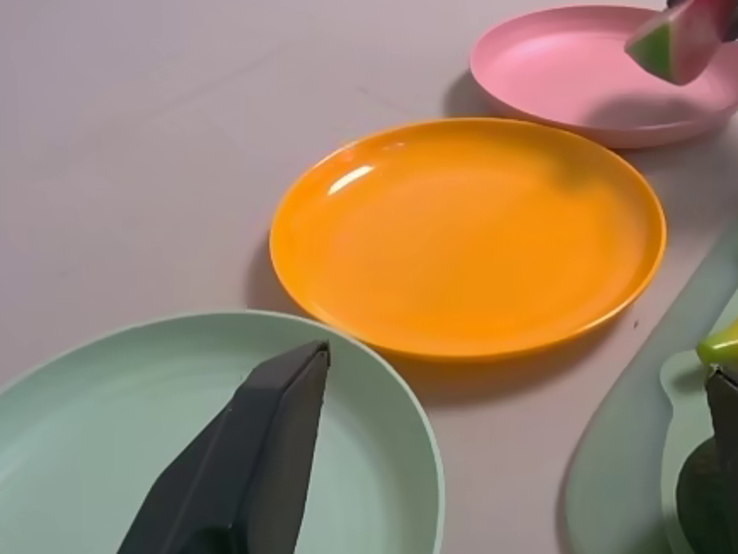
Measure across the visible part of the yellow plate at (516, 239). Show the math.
Real size ~ 20.0 cm
Edges: (271, 239), (665, 239)
Apparent size = 665 - 271 = 394 px
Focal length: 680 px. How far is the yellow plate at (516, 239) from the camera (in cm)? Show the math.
Depth = focal length * real size / apparent size = 680 * 20.0 / 394 = 34.5 cm
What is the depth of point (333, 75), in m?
0.52
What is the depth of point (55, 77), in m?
0.53
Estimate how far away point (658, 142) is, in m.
0.42
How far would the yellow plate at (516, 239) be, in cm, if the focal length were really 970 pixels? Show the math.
Depth = focal length * real size / apparent size = 970 * 20.0 / 394 = 49.2 cm
